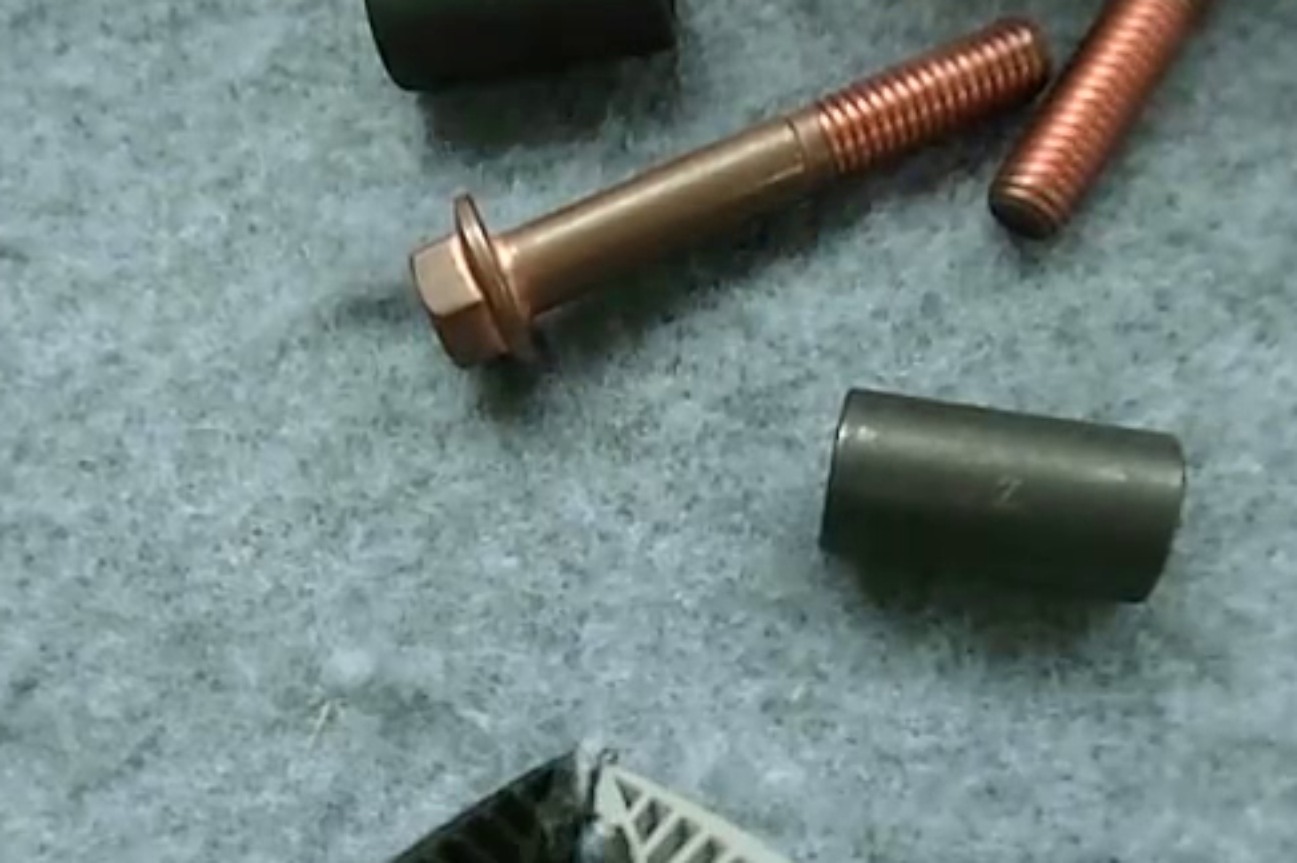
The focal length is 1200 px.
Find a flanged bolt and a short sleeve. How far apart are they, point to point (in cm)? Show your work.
Flanged bolt: pixel (701, 195), depth: about 13.6 cm
Short sleeve: pixel (1008, 494), depth: about 12.1 cm
Offset across the image: about 4.6 cm
Depth offset = 13.6 - 12.1 = 1.5 cm
Straight-line distance = sqrt(offset across the image^2 + depth offset^2) = sqrt(4.6^2 + 1.5^2) = 4.8 cm
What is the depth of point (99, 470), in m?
0.153
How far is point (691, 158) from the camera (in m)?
0.136
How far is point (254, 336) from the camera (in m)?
0.151
